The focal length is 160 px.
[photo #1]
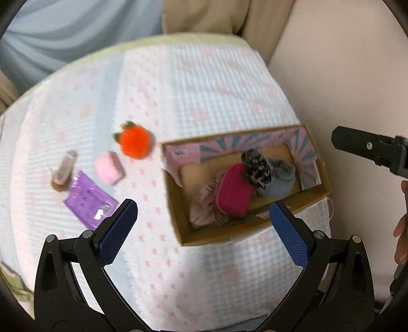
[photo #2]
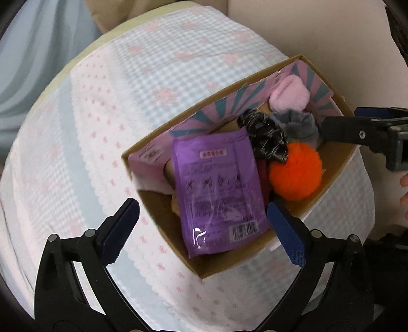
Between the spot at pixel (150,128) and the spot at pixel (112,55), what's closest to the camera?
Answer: spot at pixel (150,128)
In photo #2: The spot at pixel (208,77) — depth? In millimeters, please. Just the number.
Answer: 303
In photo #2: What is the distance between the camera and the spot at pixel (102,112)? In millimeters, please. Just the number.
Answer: 304
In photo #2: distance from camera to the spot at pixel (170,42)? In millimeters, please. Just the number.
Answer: 344
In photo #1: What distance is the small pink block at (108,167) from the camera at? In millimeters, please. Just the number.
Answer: 316
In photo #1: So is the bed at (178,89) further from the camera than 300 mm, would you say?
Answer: Yes
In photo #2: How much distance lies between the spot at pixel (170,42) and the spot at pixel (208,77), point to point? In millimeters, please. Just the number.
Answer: 190
